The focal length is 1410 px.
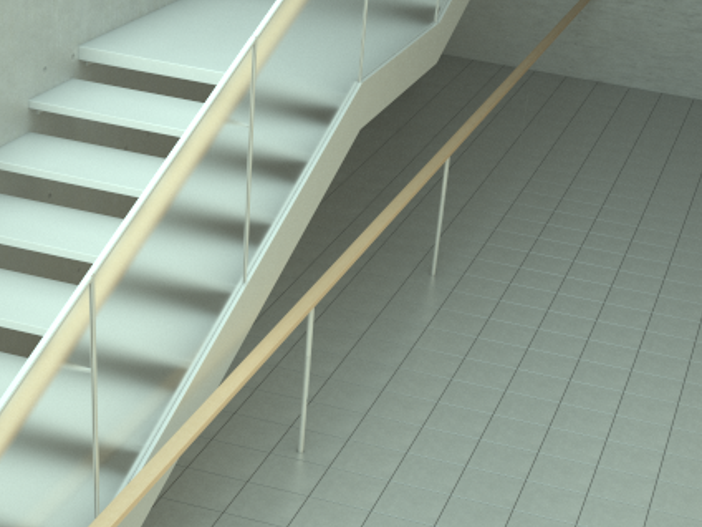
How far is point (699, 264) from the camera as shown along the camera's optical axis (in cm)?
1036

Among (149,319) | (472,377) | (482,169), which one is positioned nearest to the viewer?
(149,319)

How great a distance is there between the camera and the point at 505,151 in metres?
12.4

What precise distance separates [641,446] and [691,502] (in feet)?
1.96

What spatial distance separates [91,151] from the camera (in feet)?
24.1

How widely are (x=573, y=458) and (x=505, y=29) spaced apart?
8209mm

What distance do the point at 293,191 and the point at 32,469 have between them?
2533 mm

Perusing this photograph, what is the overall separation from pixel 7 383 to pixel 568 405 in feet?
11.2

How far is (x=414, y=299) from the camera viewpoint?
30.5 feet

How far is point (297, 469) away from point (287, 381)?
0.99 m

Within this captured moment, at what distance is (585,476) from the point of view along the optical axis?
7.30 metres

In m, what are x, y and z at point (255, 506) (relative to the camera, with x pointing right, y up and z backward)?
(-0.46, -1.16, -6.74)

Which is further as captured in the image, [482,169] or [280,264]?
[482,169]

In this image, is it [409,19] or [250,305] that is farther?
[409,19]

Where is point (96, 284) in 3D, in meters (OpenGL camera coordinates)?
(-0.86, -0.08, -4.87)

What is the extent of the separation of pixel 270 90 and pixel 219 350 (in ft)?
3.62

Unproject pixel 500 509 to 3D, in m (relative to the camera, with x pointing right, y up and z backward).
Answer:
(0.74, -1.20, -6.92)

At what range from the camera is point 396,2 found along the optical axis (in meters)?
7.96

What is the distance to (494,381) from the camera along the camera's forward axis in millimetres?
8258

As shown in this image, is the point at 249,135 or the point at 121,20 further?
the point at 121,20

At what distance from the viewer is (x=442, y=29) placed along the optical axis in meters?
9.05

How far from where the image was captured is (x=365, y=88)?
7.60m

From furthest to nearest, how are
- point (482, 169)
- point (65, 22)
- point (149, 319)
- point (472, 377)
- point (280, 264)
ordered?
point (482, 169), point (472, 377), point (65, 22), point (280, 264), point (149, 319)
